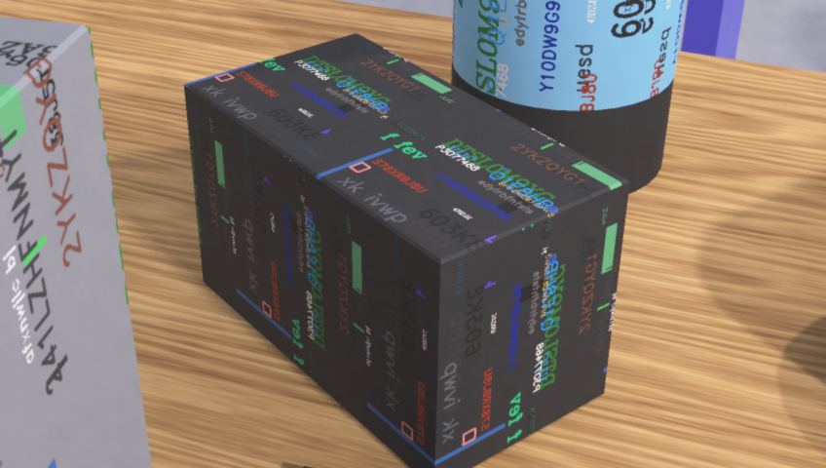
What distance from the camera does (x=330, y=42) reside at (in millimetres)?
407

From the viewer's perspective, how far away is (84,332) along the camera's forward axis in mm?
203

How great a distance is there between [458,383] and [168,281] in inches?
5.52

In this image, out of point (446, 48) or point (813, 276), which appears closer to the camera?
point (813, 276)

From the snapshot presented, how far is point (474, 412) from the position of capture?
0.333 m

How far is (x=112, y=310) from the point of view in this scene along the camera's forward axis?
213 millimetres

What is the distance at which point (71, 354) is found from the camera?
0.653 ft

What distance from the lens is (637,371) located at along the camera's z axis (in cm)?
38.2

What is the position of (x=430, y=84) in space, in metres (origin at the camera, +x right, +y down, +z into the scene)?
(0.005, -0.047, 0.380)

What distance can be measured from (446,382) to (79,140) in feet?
0.494

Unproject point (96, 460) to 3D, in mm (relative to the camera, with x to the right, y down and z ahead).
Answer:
(-56, 40, 214)

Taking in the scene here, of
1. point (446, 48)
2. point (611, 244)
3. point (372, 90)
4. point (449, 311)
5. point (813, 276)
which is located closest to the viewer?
point (449, 311)

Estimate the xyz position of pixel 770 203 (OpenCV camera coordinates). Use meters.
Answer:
(0.138, -0.012, 0.470)

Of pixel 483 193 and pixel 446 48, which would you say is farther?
pixel 446 48

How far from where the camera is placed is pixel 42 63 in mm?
179

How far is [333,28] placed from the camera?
609mm

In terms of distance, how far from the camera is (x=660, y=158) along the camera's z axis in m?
0.487

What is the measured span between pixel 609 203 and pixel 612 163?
0.443 ft

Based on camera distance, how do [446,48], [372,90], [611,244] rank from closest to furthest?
1. [611,244]
2. [372,90]
3. [446,48]

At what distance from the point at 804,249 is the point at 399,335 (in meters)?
0.189

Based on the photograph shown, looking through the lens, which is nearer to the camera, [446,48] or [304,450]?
[304,450]

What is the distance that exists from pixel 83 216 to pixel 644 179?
316 millimetres

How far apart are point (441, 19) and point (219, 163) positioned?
26.8 centimetres
